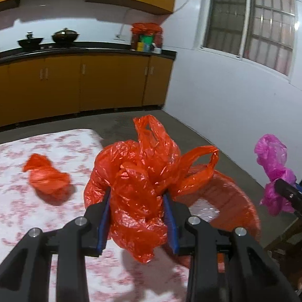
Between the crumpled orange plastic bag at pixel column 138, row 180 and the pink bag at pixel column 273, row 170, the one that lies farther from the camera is the pink bag.
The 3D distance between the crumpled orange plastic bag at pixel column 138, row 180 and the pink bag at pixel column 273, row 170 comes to one hundred eighty-five millimetres.
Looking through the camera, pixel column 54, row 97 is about one thousand three hundred thirty-six millimetres away.
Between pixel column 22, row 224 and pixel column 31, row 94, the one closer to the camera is pixel column 22, row 224.
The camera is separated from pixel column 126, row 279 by one hundred seventy-six millimetres.
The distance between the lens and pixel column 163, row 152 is one hundred nineteen millimetres.
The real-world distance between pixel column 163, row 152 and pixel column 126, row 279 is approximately two hundred millimetres.
